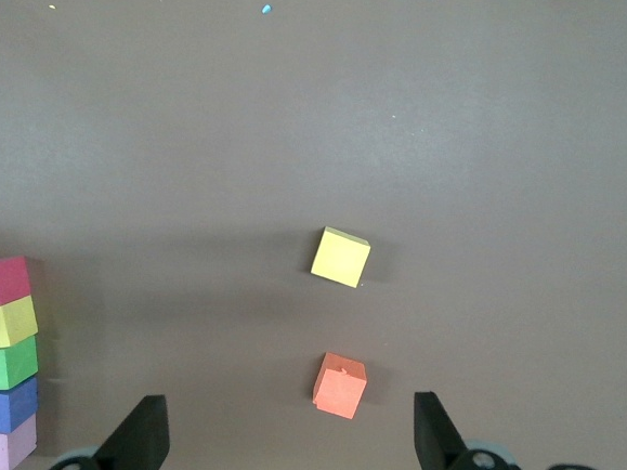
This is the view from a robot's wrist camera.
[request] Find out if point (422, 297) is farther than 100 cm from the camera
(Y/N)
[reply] N
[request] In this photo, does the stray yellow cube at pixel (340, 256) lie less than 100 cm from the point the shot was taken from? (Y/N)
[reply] Y
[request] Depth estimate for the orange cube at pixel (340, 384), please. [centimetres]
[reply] 56.6 cm
